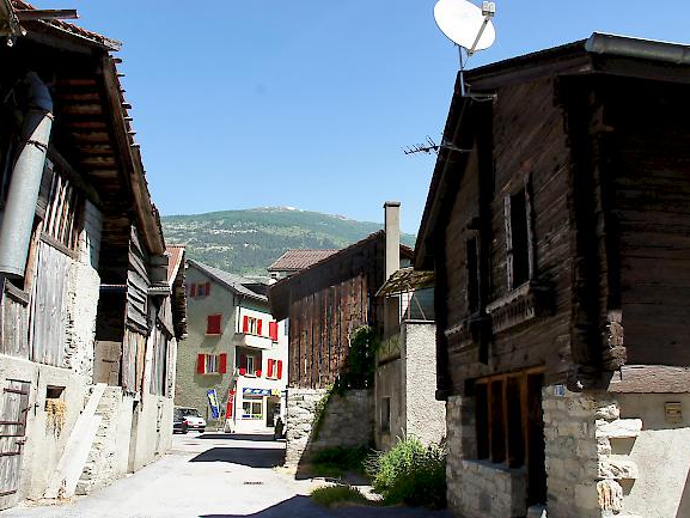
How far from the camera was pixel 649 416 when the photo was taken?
6.81m

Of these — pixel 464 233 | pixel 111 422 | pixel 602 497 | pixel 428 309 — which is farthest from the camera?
pixel 428 309

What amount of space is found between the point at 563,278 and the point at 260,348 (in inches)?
1606

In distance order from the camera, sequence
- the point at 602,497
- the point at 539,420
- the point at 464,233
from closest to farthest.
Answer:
the point at 602,497 → the point at 539,420 → the point at 464,233

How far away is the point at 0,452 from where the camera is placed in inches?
400

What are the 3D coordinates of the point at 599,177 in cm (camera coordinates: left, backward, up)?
(-255, -700, 81)

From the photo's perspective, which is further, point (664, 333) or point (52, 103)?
point (52, 103)

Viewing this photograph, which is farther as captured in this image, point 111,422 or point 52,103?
point 111,422

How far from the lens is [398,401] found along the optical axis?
1725 cm

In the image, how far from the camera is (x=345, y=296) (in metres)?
22.2

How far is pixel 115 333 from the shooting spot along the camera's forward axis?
1520 cm

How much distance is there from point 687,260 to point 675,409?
152cm

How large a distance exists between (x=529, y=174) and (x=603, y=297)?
2409mm

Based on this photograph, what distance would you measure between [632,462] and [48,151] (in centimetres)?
976

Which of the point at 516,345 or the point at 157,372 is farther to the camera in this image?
the point at 157,372

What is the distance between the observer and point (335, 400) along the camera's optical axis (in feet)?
70.6

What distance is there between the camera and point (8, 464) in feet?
34.7

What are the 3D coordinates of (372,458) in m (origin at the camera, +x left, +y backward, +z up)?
(-0.75, -19.03, -5.43)

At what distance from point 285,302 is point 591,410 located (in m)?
19.5

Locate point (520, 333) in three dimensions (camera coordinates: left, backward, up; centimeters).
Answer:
(-225, -897, -95)

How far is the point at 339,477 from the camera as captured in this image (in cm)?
1872

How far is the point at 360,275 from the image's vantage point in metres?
22.0

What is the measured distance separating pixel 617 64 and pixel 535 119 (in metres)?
1.80
